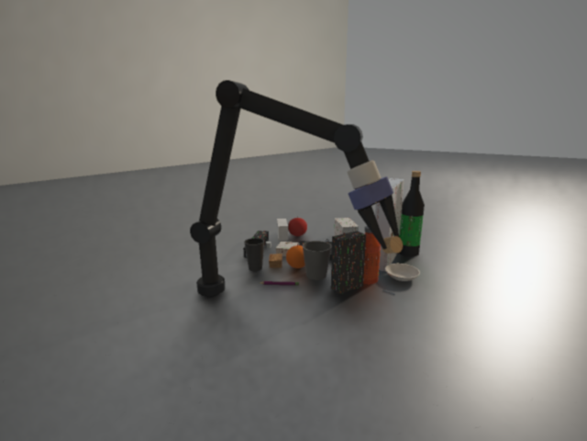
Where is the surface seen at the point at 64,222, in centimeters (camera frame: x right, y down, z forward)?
(-112.7, 1.1, 161.4)

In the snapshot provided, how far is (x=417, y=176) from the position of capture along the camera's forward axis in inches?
44.04

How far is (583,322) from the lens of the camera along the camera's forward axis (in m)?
0.790

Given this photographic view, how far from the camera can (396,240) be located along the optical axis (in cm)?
76.6

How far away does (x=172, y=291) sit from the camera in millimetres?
951

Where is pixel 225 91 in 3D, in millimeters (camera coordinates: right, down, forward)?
(-155, -293, 745)

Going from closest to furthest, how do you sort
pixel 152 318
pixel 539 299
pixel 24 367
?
pixel 24 367
pixel 152 318
pixel 539 299

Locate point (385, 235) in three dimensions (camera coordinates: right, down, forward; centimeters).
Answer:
(29.1, 4.8, 103.3)

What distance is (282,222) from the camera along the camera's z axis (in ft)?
4.510

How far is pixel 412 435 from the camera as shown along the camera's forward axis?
51.2 cm

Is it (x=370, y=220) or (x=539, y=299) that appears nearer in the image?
(x=370, y=220)

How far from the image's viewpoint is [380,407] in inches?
22.13

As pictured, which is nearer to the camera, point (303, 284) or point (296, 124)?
point (296, 124)

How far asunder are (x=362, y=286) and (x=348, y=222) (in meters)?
0.399

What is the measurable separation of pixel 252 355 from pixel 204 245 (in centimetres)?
33.4

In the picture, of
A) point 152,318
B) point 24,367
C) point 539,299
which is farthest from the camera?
point 539,299

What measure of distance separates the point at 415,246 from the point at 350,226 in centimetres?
24.9

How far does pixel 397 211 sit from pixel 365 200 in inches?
16.48

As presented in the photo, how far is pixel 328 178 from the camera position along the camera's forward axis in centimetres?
277.7

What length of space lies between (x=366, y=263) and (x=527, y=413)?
496mm

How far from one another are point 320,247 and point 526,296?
1.945 ft

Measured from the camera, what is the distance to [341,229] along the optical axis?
128.8cm
